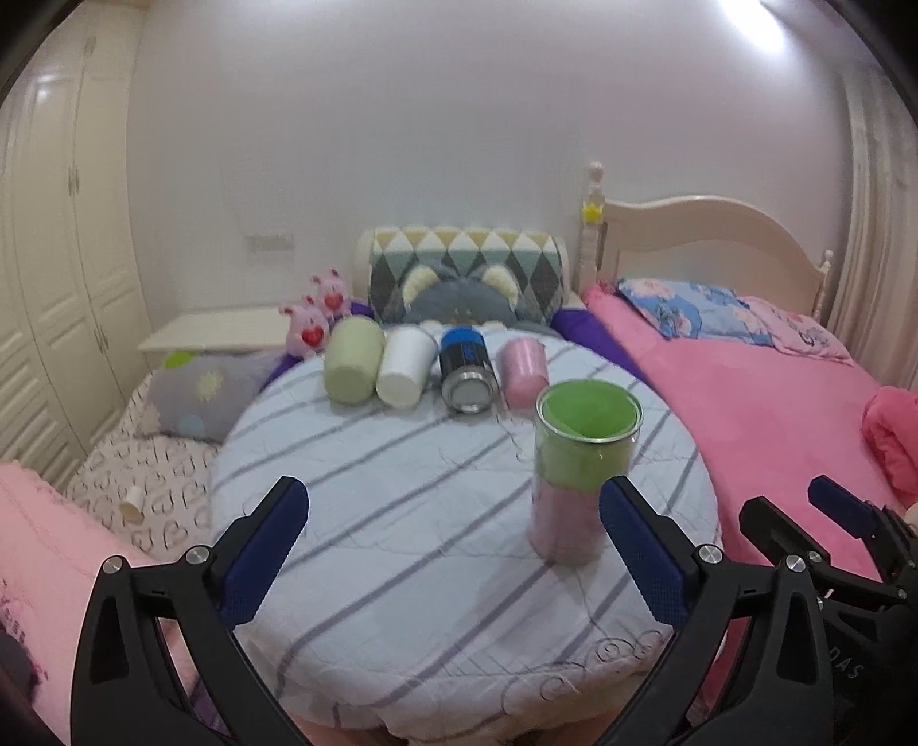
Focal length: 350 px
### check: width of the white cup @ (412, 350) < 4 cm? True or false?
false

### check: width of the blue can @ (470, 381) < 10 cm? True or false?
true

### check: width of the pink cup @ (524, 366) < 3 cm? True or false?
false

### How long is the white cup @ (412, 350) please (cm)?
I'd put the white cup @ (412, 350) at 10.6 cm.

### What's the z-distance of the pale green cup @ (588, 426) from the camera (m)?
Approximately 0.224 m.

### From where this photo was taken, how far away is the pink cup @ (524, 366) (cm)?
Somewhere near 39.7 cm.

